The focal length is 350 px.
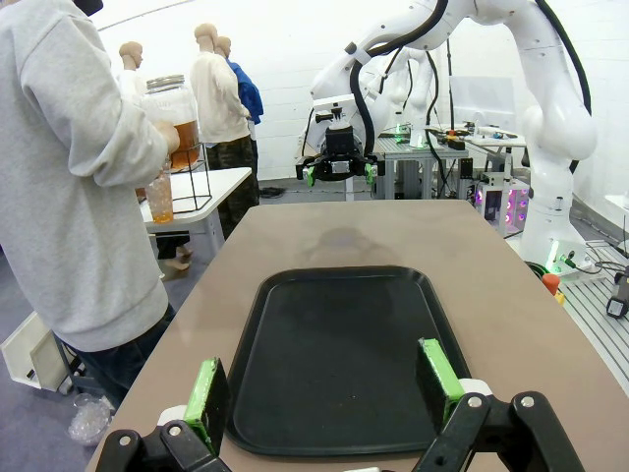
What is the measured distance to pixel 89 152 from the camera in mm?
378

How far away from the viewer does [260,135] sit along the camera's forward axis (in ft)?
13.29

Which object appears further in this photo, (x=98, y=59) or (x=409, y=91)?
(x=409, y=91)

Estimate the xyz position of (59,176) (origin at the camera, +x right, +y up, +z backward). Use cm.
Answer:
(-36.8, 11.0, -39.5)

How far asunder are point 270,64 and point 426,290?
12.805 feet

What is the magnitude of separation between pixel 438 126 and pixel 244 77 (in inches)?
67.53

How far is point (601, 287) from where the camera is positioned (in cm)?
65.8

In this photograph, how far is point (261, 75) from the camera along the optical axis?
3.69 metres

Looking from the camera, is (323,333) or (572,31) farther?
(572,31)

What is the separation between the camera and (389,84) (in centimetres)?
278.0

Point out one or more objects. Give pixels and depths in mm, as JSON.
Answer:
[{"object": "tray", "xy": [344, 344], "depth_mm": 436}]

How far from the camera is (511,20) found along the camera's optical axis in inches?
20.12

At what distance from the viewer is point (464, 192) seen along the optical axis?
2.54 meters

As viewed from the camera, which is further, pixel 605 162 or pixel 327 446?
pixel 605 162

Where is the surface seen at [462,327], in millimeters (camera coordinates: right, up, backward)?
(189, -98, -445)

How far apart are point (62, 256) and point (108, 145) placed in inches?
7.26

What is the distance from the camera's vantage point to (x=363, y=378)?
0.38 meters

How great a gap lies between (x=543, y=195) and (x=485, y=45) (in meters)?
3.87
